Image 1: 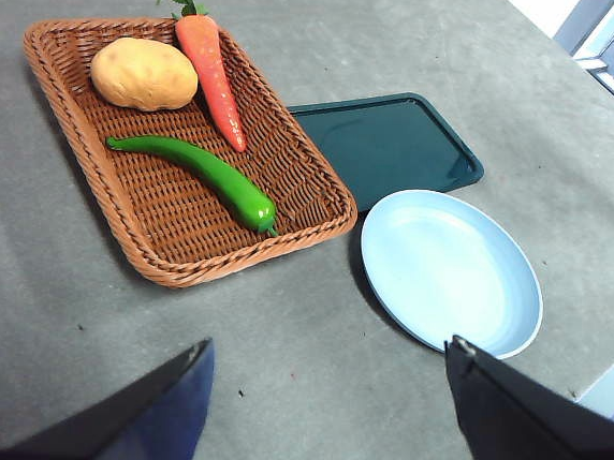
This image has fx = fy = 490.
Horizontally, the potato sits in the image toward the left.
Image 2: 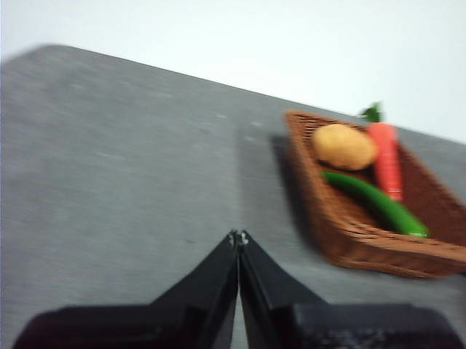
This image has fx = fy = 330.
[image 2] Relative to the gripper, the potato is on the right.
